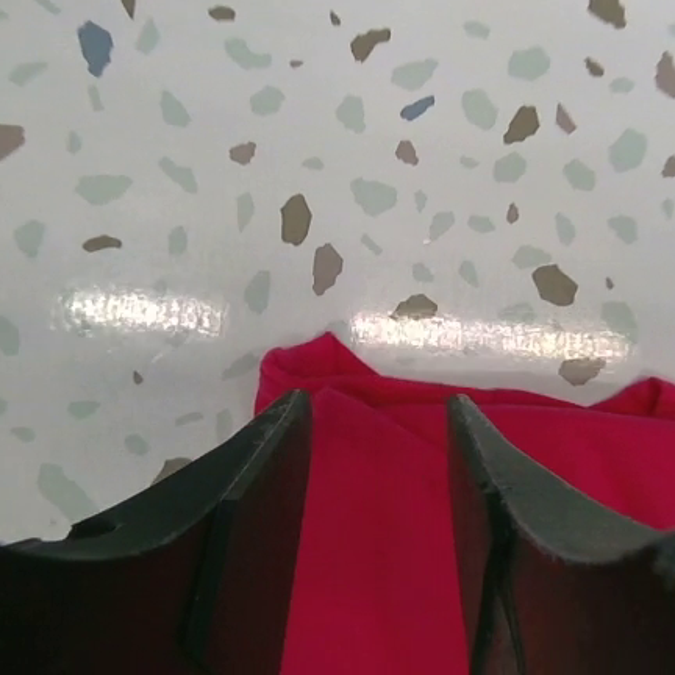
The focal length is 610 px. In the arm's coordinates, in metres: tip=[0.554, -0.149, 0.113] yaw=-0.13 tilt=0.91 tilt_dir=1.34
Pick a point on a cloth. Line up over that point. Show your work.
Cloth: at (672, 455)
Going straight down, the gripper lands at: (356, 382)
Error right in the picture ~ 0.124 m
Error up in the picture ~ -0.028 m
Picture right, in the arm's axes = (cos(yaw), sin(yaw)) = (cos(-0.13), sin(-0.13)) = (0.992, -0.130)
Picture up, in the arm's axes = (-sin(yaw), cos(yaw)) = (0.130, 0.992)
Move = error right * picture right + error up * picture up = 0.124 * (0.992, -0.130) + (-0.028) * (0.130, 0.992) = (0.119, -0.044) m
Goal = tip + move = (0.554, -0.149) + (0.119, -0.044) = (0.673, -0.193) m
Distance to move = sqrt(0.119**2 + (-0.044)**2) = 0.127 m
Lined up before the move (within 0.02 m)? 0.127 >= 0.02, so no
